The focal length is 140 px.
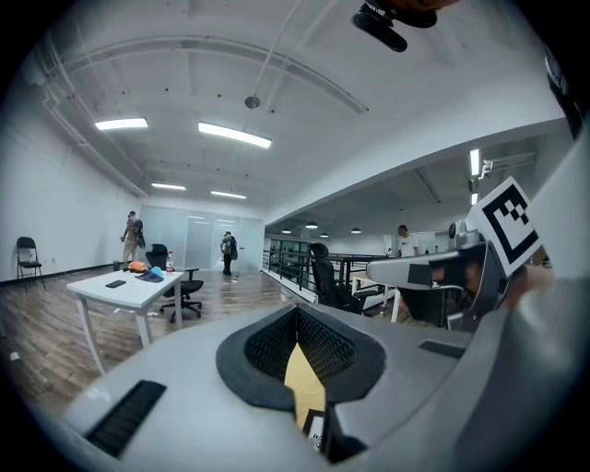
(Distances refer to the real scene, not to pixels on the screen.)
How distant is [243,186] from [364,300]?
5767mm

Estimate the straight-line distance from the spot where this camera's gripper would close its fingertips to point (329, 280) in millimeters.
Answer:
1160

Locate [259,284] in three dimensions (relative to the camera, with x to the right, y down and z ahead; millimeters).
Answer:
(-1097, 1452, 3923)

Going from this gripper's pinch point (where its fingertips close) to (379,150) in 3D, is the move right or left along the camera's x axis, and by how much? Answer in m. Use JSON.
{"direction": "right", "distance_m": 1.170}

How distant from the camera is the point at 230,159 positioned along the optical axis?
3.823 m

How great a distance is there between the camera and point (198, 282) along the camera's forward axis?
1893 millimetres

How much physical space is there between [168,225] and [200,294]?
12.079ft

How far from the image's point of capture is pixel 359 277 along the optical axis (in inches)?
80.90

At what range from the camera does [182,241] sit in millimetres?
4433

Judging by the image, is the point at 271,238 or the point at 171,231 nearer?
the point at 171,231

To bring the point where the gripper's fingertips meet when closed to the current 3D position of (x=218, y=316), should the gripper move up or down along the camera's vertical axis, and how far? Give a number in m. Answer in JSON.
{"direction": "down", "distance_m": 1.189}

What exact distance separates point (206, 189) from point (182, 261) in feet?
9.754

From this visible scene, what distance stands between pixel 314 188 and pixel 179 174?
16.776ft

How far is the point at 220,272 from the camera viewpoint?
15.963 feet

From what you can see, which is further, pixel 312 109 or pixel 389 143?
pixel 312 109

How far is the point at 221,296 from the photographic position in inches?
103.05

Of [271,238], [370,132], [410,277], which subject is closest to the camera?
[410,277]

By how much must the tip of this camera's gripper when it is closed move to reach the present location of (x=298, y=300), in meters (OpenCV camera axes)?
(0.026, 1.361, 2.771)

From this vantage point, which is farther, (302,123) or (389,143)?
(302,123)

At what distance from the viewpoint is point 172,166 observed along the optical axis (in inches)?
145.68

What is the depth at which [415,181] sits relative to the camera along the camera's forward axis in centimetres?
375.7

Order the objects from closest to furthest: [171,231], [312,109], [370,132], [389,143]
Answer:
[389,143] < [370,132] < [312,109] < [171,231]

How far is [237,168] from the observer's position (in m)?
4.343

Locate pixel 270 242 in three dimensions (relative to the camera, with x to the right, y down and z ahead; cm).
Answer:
(-118.3, 34.5, 624.8)

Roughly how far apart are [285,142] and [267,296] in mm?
3736

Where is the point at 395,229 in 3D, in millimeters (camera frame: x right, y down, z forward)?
(4874, -311, 6096)

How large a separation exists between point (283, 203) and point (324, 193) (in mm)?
2127
